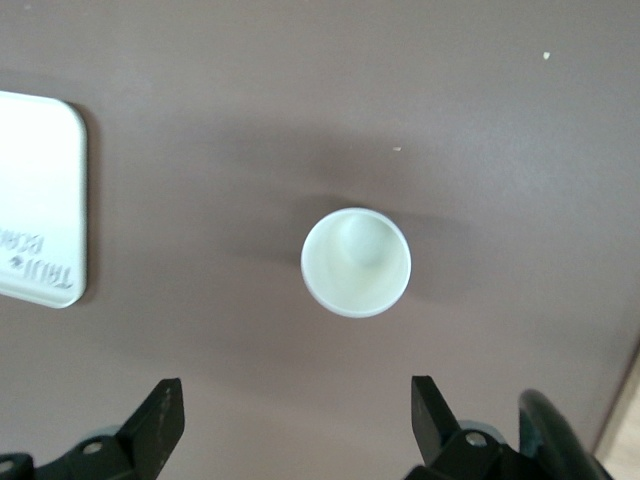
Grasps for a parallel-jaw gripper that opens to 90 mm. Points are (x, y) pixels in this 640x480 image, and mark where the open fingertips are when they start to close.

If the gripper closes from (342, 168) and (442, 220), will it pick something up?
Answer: No

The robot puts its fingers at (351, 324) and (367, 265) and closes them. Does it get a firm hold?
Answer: Yes

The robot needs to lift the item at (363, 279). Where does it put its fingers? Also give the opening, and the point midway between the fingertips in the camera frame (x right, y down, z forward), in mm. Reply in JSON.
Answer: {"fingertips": [[302, 239], [406, 293]], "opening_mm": 89, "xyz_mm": [24, 19, 297]}

